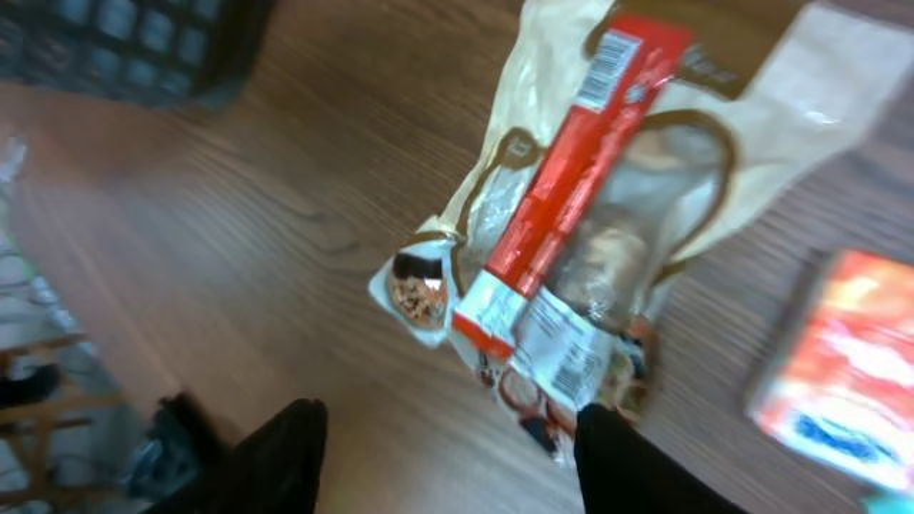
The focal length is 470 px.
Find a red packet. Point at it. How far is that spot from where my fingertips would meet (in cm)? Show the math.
Where the fingertips would meet: at (452, 424), depth ≈ 9.5 cm
Red packet: at (833, 399), depth ≈ 16.5 cm
Ahead = object depth − fingertip depth = 16.5 − 9.5 = 7.0 cm
Right of the fingertips ≈ 13.7 cm
Down from the fingertips ≈ 1.7 cm
Distance = √(ahead² + right² + down²) = √(7.0² + 13.7² + 1.7²) = 15.5 cm
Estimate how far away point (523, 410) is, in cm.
21.3
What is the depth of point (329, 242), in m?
0.31
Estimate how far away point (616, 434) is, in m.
0.08
